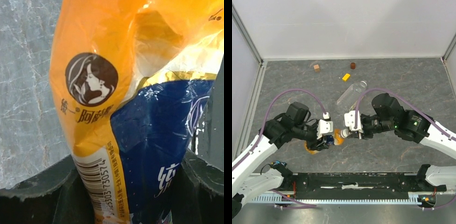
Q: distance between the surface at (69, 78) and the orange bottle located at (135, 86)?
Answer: 2.0 cm
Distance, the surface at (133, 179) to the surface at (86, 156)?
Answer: 1.9 cm
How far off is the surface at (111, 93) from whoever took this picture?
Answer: 7.0 cm
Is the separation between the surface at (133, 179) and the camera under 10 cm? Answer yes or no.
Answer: yes
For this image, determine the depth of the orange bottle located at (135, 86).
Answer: 7.1 cm
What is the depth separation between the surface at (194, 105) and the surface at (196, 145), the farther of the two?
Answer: 22.1 cm
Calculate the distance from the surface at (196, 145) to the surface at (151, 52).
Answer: 25.9 cm
